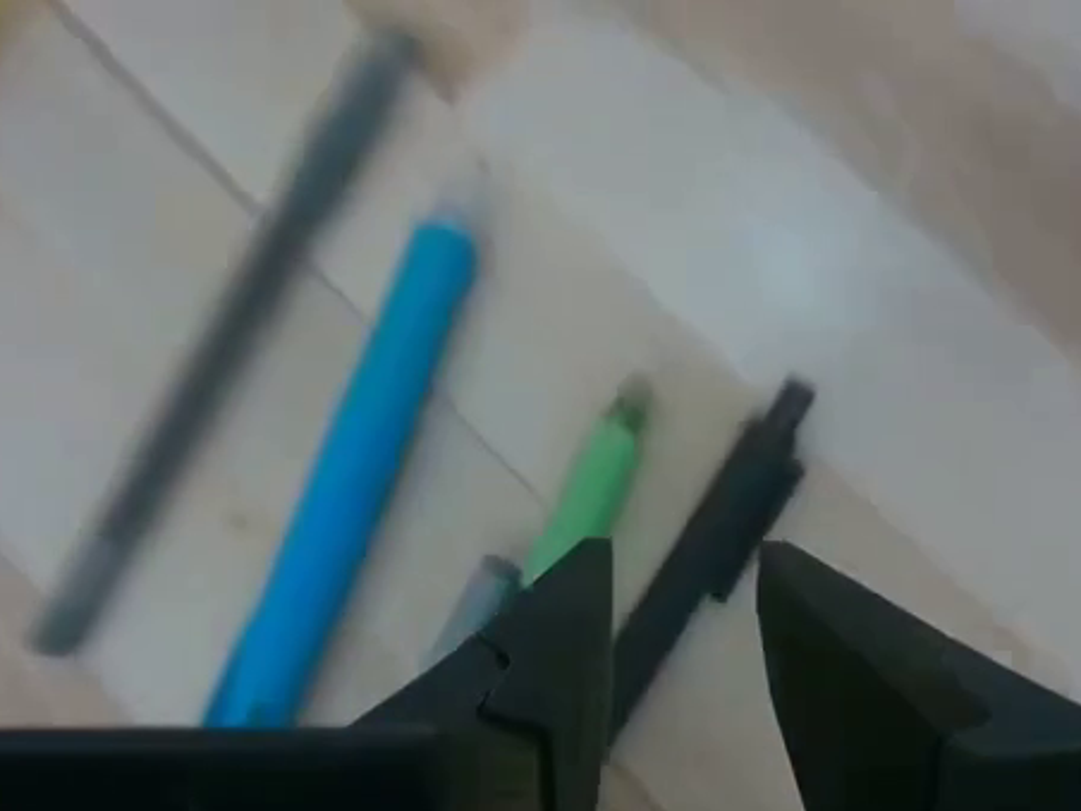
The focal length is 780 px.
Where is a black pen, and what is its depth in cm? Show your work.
Location: (728, 517)
Edge pixels: (676, 541), (737, 578)
Size in the image = sqrt((737 - 676)^2 + (578 - 541)^2) = 71 px
Actual size ≈ 1.3 cm
Depth = focal length * actual size / size in the image = 780 * 1.3 / 71 = 14.3 cm
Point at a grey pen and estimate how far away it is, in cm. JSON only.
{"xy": [228, 336], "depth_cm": 16.5}
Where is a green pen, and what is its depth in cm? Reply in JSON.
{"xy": [589, 479], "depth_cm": 14.9}
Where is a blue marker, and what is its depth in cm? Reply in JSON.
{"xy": [359, 467], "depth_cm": 14.8}
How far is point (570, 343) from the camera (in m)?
0.155
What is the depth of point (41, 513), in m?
0.170
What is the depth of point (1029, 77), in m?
0.145
